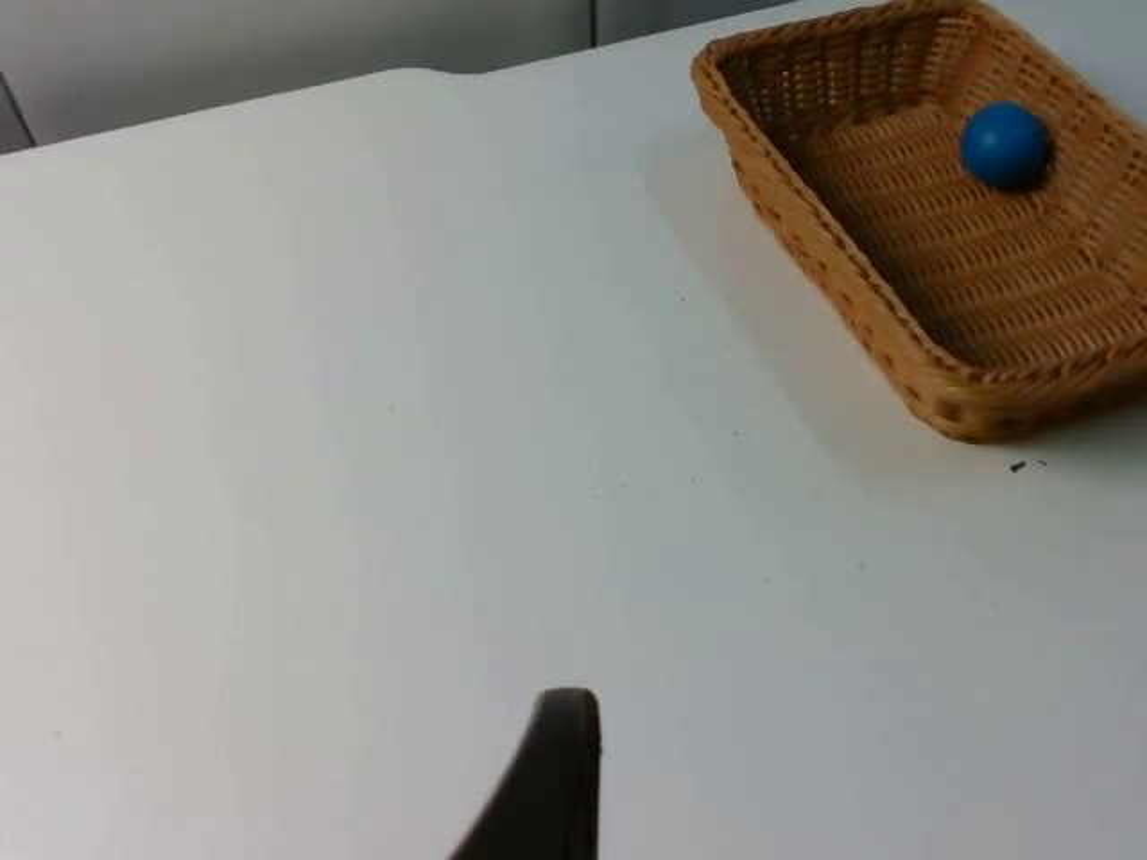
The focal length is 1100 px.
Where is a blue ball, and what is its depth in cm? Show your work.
Location: (1006, 144)
Endpoints: (974, 115), (1039, 179)
Size in the image = sqrt((1039 - 974)^2 + (179 - 115)^2) = 91 px
True size: about 4.9 cm
Distance from the camera = focal length * true size / size in the image = 1100 * 4.9 / 91 = 59.2 cm
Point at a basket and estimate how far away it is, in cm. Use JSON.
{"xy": [997, 305], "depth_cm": 55.4}
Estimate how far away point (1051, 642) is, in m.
0.439
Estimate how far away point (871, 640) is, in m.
0.441
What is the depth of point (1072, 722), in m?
0.416
